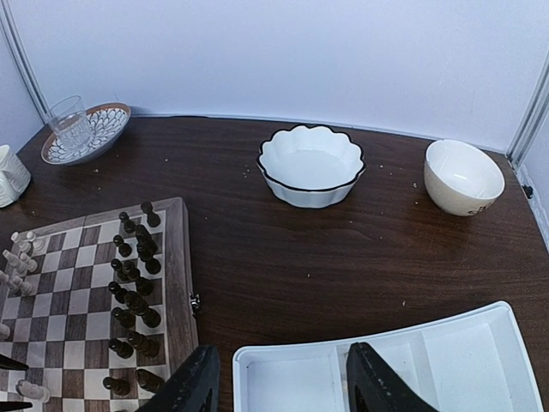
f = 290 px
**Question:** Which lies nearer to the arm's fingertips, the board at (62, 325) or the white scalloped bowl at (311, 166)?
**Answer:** the board

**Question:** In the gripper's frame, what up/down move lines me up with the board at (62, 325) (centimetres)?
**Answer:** 12 centimetres down

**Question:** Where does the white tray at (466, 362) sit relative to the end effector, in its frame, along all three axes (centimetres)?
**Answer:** 18 centimetres to the right; 14 centimetres down; 7 centimetres forward

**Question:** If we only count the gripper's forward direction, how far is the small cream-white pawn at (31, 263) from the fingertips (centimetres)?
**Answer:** approx. 16 centimetres

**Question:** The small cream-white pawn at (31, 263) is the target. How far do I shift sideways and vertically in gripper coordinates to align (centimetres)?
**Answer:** 32 centimetres to the left; 9 centimetres down

